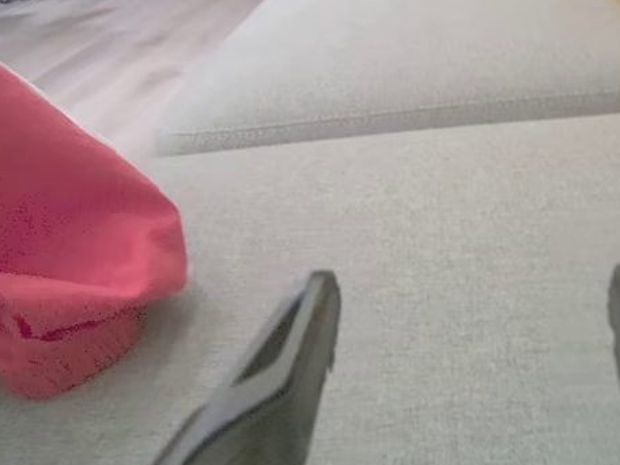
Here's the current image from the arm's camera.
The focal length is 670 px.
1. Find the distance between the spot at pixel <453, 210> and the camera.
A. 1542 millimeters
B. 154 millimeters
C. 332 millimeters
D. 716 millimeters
C
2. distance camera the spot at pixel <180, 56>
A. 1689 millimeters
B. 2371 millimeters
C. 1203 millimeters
B
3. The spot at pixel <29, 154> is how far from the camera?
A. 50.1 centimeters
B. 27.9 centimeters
B
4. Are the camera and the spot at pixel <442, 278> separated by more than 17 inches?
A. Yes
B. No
B
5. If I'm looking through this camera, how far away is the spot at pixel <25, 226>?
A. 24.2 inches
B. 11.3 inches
B
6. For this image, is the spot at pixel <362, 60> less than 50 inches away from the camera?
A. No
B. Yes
B
